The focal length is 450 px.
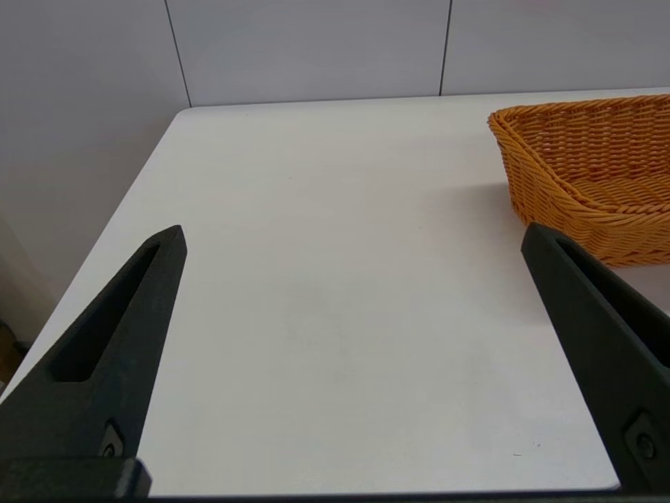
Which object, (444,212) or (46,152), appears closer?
(444,212)

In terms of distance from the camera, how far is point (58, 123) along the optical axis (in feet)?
2.379

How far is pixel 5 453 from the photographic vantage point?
60 millimetres

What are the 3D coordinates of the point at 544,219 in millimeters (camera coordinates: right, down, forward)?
(183, -28, 395)

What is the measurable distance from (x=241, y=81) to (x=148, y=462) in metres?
0.565

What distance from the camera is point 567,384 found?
319 millimetres

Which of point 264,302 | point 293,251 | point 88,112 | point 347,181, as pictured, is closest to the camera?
point 264,302

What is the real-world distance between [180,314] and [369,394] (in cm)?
17.3

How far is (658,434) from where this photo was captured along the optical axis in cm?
7.4

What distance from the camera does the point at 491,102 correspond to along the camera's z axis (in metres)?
0.689

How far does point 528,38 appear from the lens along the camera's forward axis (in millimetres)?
660

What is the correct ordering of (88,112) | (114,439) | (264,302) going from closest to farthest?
(114,439) < (264,302) < (88,112)

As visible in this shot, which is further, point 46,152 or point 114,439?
point 46,152

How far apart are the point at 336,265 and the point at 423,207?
13.0 centimetres

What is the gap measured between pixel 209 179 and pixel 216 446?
0.336m

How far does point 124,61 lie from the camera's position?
2.171 ft

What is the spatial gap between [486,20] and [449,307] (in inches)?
18.63

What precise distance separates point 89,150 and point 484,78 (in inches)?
25.91

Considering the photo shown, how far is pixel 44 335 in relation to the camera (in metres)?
0.356

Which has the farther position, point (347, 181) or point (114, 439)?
point (347, 181)

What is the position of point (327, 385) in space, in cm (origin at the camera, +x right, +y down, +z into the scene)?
(-0.5, 9.6, 32.1)

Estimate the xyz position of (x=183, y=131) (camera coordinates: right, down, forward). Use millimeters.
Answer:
(-216, -171, 640)

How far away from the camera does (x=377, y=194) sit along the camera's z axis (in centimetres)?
50.6
